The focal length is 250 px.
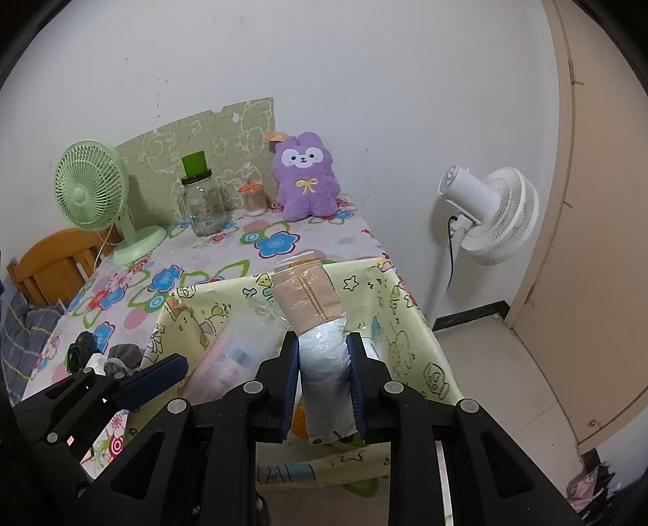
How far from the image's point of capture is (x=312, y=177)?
495 millimetres

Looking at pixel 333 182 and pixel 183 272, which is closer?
pixel 183 272

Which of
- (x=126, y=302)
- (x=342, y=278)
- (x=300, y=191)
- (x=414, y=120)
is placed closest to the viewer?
(x=342, y=278)

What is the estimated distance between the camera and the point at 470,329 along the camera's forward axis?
1.105 meters

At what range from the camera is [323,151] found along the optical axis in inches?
20.29

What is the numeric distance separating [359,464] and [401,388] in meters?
0.047

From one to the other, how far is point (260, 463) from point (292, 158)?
53.5 cm

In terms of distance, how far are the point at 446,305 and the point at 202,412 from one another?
1157 mm

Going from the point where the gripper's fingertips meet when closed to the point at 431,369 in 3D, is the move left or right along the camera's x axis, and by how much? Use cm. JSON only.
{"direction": "right", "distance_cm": 6.2}

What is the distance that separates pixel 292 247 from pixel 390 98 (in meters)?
0.476

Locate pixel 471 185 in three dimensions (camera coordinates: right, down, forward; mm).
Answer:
(361, -223, 497)

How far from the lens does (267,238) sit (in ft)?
1.542

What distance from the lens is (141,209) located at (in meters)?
0.574

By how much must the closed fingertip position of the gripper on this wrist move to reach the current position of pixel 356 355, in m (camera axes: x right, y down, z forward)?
(0.013, -0.004, -0.029)

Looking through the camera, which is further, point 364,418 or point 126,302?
point 126,302

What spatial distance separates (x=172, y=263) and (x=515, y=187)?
0.798m

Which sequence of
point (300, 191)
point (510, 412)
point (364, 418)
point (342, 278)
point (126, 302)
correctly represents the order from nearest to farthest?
point (364, 418) → point (342, 278) → point (126, 302) → point (300, 191) → point (510, 412)

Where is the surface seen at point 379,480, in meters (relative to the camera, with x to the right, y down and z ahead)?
(0.045, 0.159, 0.144)

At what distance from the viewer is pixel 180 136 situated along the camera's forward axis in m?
0.489

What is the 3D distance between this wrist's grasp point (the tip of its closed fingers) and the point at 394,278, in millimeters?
87

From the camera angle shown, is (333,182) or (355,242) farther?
(333,182)

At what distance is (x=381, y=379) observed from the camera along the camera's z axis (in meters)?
0.084

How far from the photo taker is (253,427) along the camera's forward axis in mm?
65

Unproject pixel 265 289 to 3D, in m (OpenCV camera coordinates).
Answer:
(-0.047, 0.010, 0.203)

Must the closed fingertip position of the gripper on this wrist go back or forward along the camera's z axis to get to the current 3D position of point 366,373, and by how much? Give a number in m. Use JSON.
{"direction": "back", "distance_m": 0.041}

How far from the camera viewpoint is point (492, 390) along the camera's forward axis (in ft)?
2.706

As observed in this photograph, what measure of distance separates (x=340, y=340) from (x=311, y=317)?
0.055 ft
